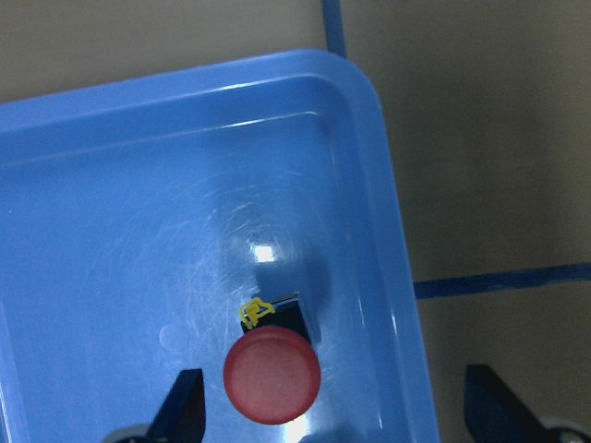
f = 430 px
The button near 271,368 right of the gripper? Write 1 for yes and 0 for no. 0
